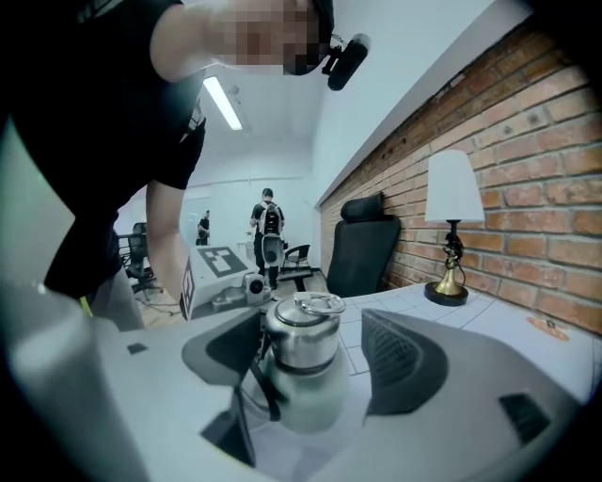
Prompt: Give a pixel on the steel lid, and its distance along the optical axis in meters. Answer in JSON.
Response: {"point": [303, 335], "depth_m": 0.08}

